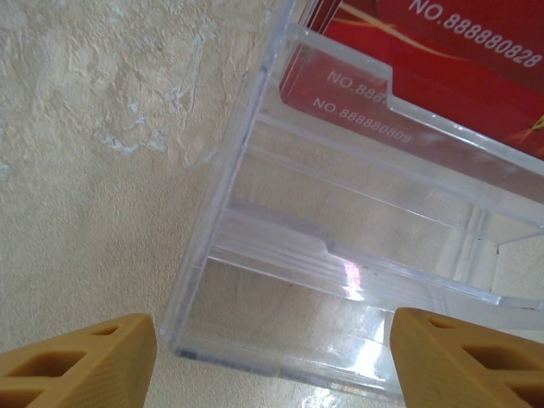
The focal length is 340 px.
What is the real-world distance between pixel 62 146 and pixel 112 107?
0.020 m

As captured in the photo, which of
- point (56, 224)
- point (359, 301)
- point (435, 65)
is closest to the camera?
point (435, 65)

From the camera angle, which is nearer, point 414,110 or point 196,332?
point 414,110

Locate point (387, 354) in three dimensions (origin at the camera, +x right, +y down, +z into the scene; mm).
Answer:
(44, 58, 129)

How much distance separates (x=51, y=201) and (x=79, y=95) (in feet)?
0.114

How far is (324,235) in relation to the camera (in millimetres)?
122

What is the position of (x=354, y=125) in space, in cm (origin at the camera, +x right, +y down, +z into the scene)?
(2.1, -2.0, 8.6)

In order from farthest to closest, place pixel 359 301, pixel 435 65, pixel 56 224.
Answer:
pixel 359 301, pixel 56 224, pixel 435 65

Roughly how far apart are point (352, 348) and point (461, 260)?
56 mm

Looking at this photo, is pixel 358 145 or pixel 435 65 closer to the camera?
pixel 435 65

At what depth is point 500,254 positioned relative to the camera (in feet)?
0.449

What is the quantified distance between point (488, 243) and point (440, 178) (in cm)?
3.4

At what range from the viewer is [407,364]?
0.085 metres

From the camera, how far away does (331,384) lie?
0.124 meters

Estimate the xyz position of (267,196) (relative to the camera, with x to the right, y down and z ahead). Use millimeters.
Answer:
(-2, -3, 117)

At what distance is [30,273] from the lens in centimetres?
10.3

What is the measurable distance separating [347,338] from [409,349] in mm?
44

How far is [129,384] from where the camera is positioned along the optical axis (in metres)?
0.080

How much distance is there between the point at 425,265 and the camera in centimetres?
13.0

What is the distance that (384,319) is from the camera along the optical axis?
0.419 ft

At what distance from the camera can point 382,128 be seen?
0.084 m

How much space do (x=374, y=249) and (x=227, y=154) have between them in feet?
0.211

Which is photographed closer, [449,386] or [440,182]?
[449,386]
